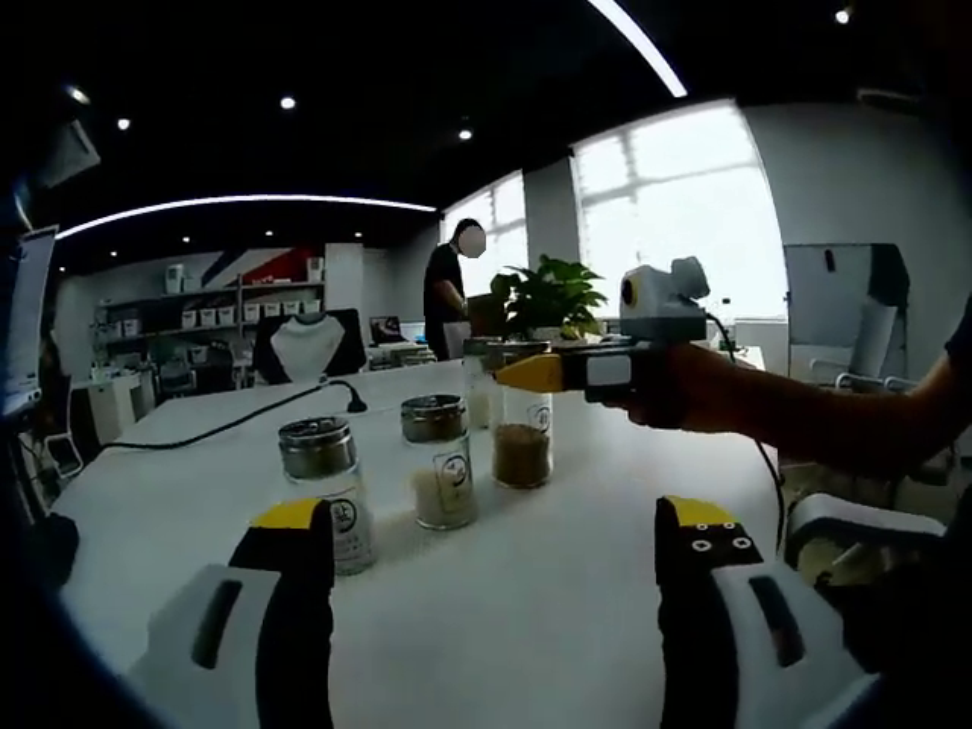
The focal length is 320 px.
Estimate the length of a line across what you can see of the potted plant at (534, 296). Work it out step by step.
True size: about 37.3 cm
Edges: (492, 295), (604, 299)
Size in pixels = sqrt((604 - 492)^2 + (299 - 295)^2) = 112 px
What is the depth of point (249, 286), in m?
3.552
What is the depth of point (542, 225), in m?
2.895
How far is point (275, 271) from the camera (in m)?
3.967
